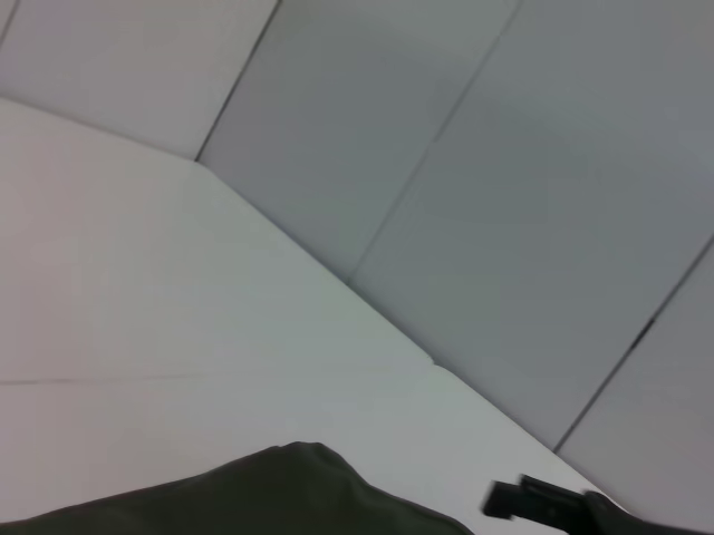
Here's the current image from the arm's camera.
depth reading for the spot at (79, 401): 435 millimetres
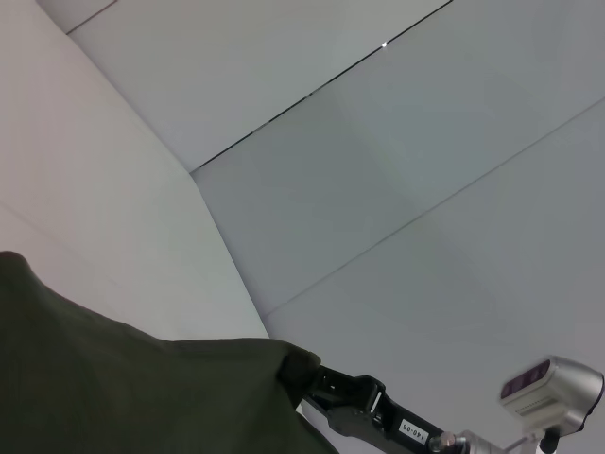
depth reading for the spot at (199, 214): 1065 millimetres
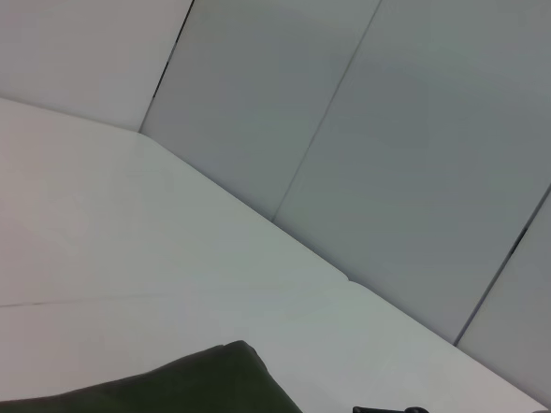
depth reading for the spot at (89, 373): 404 millimetres
